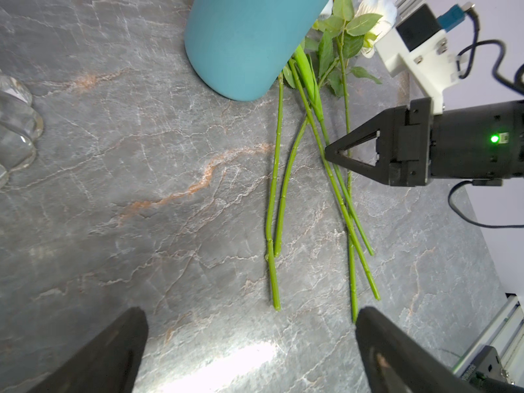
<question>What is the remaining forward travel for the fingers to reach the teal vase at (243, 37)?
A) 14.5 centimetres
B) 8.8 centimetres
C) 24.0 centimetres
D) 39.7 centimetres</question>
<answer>A</answer>
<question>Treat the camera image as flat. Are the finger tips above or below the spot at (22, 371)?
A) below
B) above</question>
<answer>B</answer>
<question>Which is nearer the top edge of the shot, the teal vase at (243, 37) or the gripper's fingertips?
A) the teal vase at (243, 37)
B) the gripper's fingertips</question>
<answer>A</answer>
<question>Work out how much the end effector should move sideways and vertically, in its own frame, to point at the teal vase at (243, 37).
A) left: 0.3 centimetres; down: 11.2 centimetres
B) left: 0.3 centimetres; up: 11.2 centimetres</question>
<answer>B</answer>
